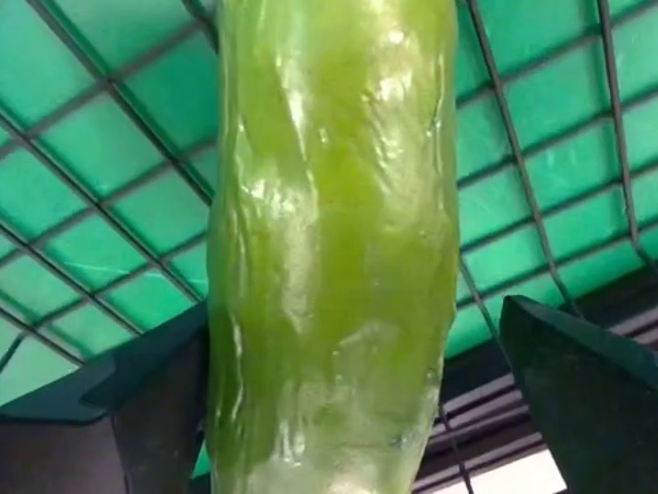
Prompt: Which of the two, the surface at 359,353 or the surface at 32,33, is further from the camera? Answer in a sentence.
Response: The more distant is the surface at 32,33.

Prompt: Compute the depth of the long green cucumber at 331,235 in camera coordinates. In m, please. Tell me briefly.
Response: About 0.076 metres.

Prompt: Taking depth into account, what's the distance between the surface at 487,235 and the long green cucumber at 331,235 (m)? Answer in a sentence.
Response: It comes to 0.094 metres.

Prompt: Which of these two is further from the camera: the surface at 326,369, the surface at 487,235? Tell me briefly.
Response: Farther: the surface at 487,235

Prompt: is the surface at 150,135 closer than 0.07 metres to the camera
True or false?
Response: false

